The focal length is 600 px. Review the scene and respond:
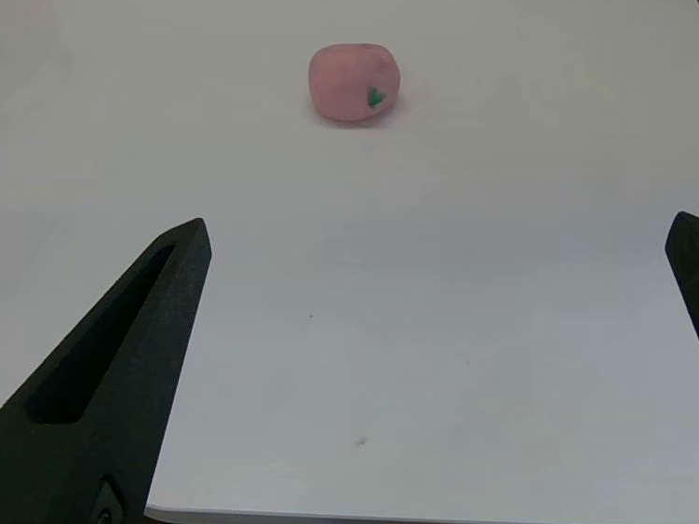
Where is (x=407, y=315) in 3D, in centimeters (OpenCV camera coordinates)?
(3.0, 2.7, 30.8)

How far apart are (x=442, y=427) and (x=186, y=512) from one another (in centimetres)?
11.2

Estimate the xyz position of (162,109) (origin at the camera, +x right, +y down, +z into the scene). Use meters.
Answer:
(-0.136, -0.111, 0.445)

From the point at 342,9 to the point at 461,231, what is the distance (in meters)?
0.304

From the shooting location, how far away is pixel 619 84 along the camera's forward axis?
45.4 cm

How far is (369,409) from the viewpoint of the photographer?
0.273 metres

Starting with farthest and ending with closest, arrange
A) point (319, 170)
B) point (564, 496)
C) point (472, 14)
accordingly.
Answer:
1. point (472, 14)
2. point (319, 170)
3. point (564, 496)

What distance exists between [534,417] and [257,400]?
0.126 metres

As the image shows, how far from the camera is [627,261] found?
1.077 ft

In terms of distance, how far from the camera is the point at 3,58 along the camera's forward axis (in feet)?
1.661

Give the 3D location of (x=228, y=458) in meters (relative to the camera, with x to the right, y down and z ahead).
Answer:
(-0.051, 0.084, 0.260)

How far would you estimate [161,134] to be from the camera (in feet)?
1.394

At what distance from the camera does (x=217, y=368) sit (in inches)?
11.45

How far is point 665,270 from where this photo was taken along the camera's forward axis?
323 millimetres

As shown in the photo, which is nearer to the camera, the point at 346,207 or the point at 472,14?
the point at 346,207

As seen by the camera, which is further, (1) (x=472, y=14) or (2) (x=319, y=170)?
(1) (x=472, y=14)

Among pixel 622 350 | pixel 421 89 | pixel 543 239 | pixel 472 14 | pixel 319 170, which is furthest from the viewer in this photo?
pixel 472 14

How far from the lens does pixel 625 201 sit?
0.362m

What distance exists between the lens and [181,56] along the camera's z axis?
0.499 metres

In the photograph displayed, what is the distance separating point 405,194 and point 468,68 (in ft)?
0.539

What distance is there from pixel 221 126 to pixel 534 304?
0.825 feet

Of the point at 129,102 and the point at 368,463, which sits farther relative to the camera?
the point at 129,102

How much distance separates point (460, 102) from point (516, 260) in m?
0.160
